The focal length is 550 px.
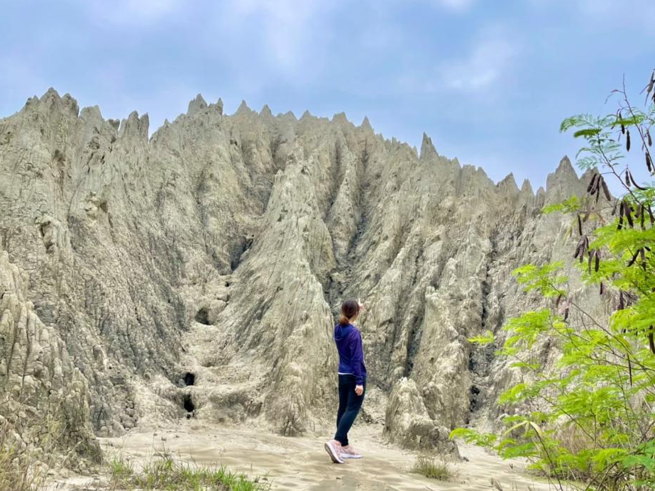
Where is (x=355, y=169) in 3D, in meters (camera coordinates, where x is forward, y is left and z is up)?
(23.96, -1.23, 3.29)

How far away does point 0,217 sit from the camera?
12.4 meters

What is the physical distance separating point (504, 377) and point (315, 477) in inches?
372

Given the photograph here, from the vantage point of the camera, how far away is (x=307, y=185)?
19831 millimetres

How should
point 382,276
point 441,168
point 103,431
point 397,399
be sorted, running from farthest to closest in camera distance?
point 441,168
point 382,276
point 397,399
point 103,431

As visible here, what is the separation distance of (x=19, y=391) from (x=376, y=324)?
11526mm

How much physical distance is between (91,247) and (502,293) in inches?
478

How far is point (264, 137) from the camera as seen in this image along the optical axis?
24.5 metres

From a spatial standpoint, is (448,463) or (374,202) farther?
(374,202)

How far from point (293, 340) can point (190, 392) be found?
2683 millimetres

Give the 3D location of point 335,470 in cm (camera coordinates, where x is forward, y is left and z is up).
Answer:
(673, -10, -274)

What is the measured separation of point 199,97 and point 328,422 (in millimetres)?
16083

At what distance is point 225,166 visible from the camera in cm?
2082

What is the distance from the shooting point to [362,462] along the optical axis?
761cm

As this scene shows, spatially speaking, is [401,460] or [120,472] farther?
[401,460]

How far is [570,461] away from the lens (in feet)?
15.3

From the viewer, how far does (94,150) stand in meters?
15.8

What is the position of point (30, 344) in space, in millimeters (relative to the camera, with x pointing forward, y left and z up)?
(7596, 4098, -1364)

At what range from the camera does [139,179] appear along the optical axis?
682 inches

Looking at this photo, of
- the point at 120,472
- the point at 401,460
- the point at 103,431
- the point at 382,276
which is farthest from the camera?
the point at 382,276

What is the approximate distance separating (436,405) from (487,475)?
6102mm

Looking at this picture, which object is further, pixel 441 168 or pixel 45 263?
pixel 441 168

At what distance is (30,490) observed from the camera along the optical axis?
4288 millimetres
